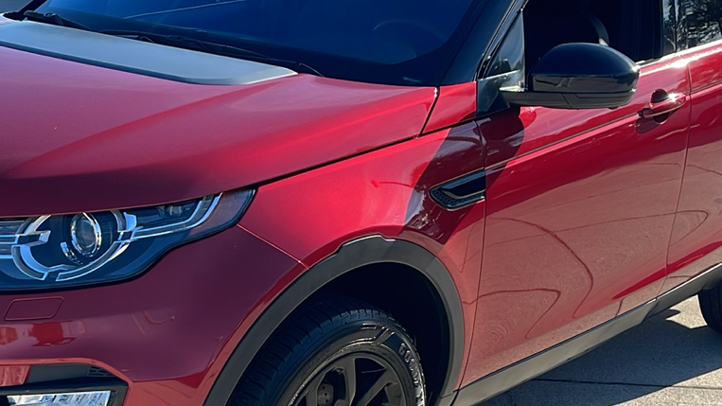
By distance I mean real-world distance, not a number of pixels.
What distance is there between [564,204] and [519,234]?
0.24m

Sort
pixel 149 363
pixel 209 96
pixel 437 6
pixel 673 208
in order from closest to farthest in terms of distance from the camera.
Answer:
1. pixel 149 363
2. pixel 209 96
3. pixel 437 6
4. pixel 673 208

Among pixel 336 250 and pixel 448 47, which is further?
pixel 448 47

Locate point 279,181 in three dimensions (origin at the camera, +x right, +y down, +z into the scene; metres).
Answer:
(-0.19, -0.05, 2.83)

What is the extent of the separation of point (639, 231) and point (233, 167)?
186 cm

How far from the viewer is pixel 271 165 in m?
2.82

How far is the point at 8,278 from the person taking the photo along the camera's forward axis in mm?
2570

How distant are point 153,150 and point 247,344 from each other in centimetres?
48

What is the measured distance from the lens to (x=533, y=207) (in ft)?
11.8

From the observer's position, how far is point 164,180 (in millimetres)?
2674

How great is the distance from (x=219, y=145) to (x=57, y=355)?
61cm

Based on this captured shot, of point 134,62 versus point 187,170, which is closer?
point 187,170

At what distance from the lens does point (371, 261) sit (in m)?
3.01

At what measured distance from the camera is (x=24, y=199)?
8.51ft

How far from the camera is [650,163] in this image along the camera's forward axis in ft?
13.5

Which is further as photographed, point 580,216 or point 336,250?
point 580,216

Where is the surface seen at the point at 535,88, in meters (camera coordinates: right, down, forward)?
(0.47, -0.31, 3.45)

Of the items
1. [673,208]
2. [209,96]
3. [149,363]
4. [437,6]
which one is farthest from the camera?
[673,208]

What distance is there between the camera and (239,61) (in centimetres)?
346

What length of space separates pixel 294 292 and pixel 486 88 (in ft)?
3.21

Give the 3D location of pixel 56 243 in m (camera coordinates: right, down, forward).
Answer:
(-0.66, 0.09, 2.61)

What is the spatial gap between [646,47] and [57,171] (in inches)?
90.8

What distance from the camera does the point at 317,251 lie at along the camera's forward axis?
112 inches
